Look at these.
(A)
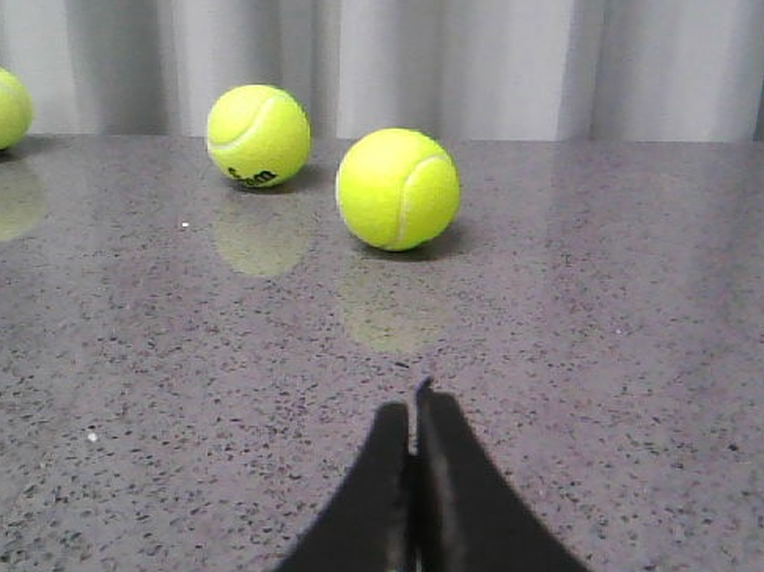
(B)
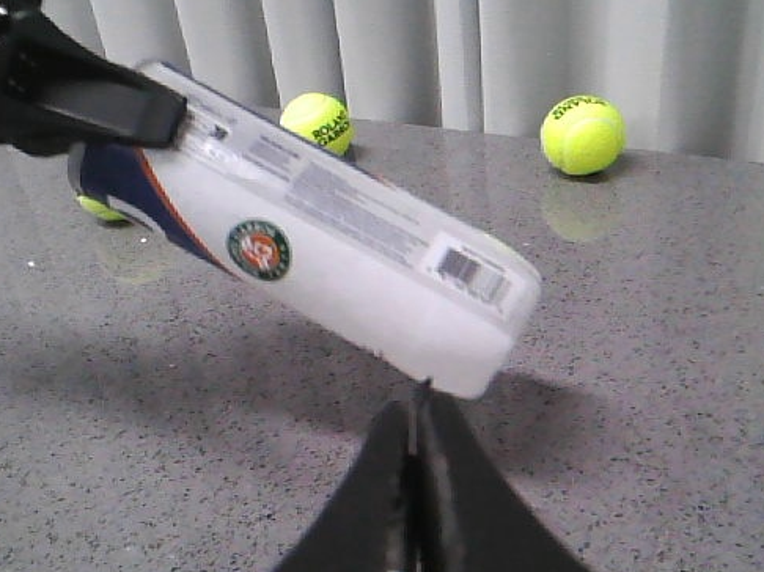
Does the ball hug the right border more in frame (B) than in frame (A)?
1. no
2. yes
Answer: 2
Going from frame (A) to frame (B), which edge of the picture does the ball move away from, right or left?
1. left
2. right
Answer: 1
